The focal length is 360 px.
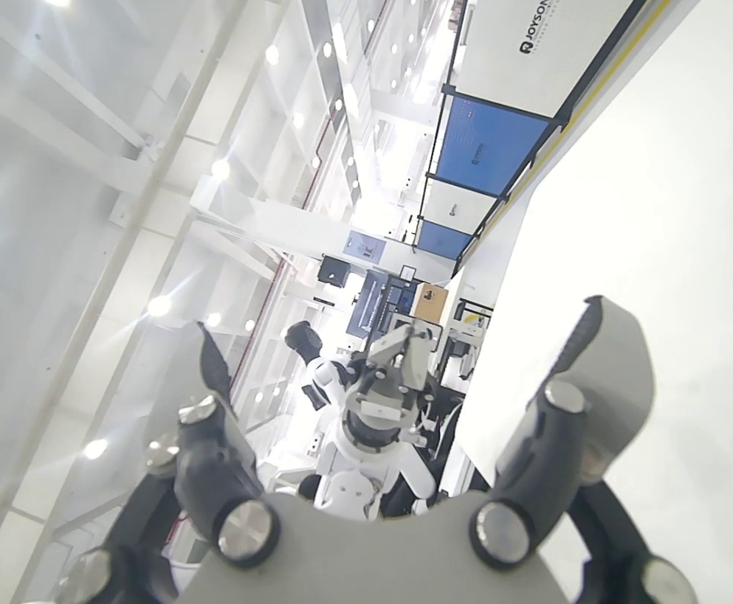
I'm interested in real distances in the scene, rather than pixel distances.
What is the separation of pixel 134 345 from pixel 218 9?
5278mm

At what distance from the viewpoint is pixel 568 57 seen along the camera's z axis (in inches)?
86.17

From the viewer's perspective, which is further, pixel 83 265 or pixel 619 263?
pixel 83 265

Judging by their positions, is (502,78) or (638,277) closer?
(638,277)

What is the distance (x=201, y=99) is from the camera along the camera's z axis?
5.488 m

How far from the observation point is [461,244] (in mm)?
5033

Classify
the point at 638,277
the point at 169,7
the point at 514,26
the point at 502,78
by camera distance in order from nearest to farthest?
the point at 638,277 < the point at 514,26 < the point at 502,78 < the point at 169,7

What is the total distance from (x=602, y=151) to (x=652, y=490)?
1.391ft

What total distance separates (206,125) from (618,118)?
6312 mm

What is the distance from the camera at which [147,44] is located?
4575 millimetres

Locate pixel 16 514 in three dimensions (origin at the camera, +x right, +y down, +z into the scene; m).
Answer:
(-4.752, 2.913, 4.791)

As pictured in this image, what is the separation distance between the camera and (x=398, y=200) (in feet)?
23.227

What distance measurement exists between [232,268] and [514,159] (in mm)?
5648

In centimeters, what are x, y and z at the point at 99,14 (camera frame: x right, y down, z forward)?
(-301.2, -328.3, 396.5)

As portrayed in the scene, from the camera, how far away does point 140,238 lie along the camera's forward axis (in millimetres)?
5147

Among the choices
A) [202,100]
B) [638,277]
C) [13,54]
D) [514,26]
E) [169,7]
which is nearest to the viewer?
[638,277]

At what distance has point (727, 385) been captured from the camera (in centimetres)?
17.2

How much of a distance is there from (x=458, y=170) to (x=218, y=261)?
4745 millimetres

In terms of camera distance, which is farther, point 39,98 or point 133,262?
point 133,262

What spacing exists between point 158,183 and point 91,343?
2540mm

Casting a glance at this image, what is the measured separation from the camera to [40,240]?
4.283m

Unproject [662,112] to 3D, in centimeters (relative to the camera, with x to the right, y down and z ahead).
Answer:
(30.6, -19.5, 32.0)

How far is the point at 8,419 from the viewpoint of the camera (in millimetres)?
4609
